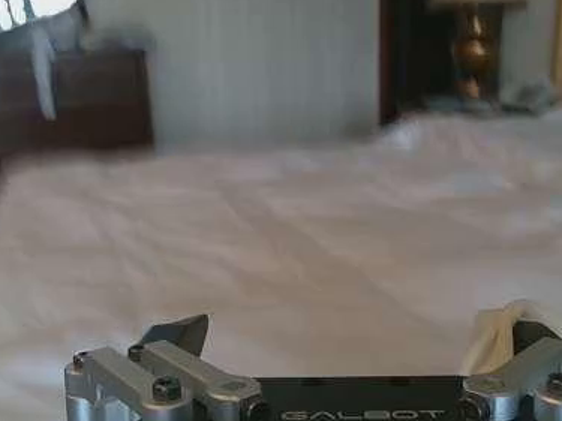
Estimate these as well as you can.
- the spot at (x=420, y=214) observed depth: 3.6 ft.
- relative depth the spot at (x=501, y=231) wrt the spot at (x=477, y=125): -2.2 ft.
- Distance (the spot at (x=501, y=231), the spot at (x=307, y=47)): 9.7 ft.
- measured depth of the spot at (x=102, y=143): 9.7 ft.
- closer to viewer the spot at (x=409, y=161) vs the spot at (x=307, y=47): The spot at (x=409, y=161).
